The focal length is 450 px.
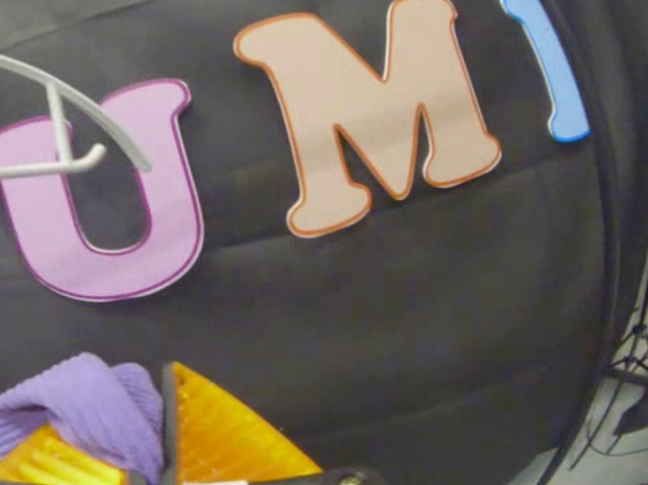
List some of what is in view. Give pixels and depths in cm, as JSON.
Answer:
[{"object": "garment", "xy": [84, 399], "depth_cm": 9.3}]

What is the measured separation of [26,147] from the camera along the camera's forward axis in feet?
1.415

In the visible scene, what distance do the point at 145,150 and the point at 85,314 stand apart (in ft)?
0.810

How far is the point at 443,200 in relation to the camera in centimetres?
57.8

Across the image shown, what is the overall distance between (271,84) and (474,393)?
0.602 meters

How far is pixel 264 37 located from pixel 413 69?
20.5cm

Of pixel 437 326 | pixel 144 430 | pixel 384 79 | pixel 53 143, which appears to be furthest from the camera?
pixel 437 326

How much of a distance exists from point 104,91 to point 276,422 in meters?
0.553

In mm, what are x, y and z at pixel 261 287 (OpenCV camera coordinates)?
(-74, 62, 530)

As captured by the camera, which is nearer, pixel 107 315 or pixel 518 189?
pixel 107 315

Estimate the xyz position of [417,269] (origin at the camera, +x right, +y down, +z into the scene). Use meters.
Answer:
(0.129, 0.043, 0.580)

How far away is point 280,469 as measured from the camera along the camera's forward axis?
9.1cm

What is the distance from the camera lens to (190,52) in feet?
1.539

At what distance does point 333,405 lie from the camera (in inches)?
22.70

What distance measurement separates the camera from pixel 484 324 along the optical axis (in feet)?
2.040

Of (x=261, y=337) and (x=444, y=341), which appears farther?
(x=444, y=341)

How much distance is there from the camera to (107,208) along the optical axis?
47.2cm

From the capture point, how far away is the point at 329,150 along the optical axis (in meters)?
0.519
